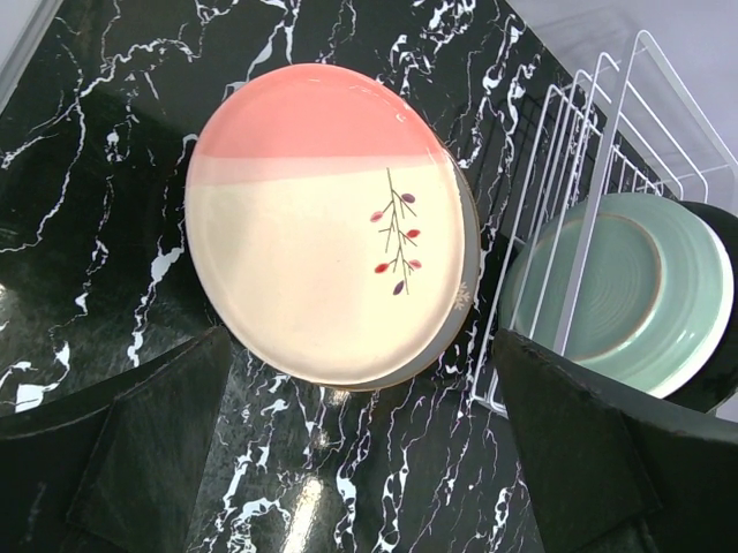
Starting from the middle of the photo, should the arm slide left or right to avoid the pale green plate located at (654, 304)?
Left.
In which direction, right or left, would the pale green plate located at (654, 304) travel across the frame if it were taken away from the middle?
Right.
